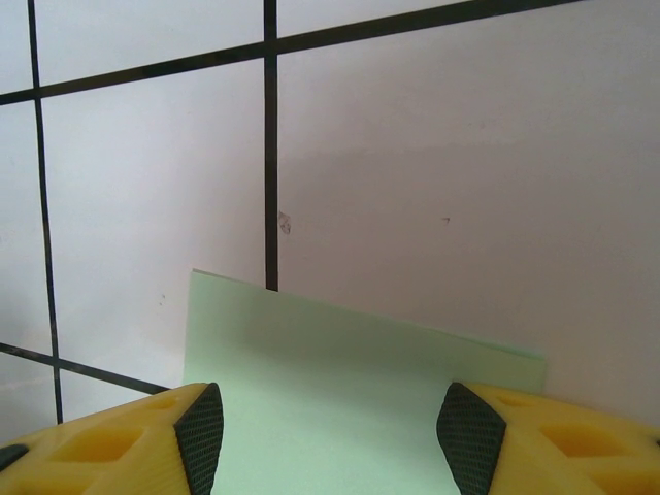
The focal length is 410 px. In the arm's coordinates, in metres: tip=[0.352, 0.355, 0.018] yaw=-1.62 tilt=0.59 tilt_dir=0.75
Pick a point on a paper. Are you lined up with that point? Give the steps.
Paper: pixel (340, 392)
Spot straight below the gripper: (354, 387)
Error right in the image ≈ -0.004 m
Error up in the image ≈ -0.002 m
Image right, in the arm's axes = (cos(yaw), sin(yaw)) = (cos(-1.62), sin(-1.62)) = (-0.049, -0.999)
Image up, in the arm's axes = (-sin(yaw), cos(yaw)) = (0.999, -0.049)
Move = error right × image right + error up × image up = -0.004 × (-0.049, -0.999) + (-0.002) × (0.999, -0.049) = (-0.002, 0.004) m
Target = tip + move = (0.352, 0.355) + (-0.002, 0.004) = (0.350, 0.359) m
Length of the move = √((-0.002)² + 0.004²) = 0.004 m
Lined up (within 0.02 m)? 0.004 < 0.02, so yes
